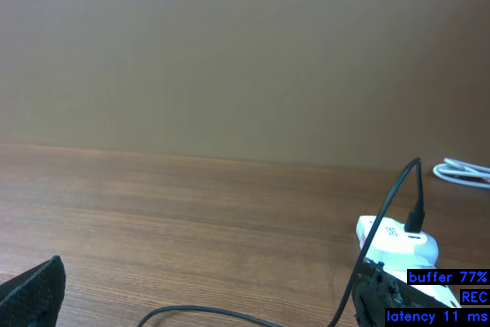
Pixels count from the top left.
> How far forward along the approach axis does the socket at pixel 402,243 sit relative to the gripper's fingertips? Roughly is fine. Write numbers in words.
eighteen centimetres
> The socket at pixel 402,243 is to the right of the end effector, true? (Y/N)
Y
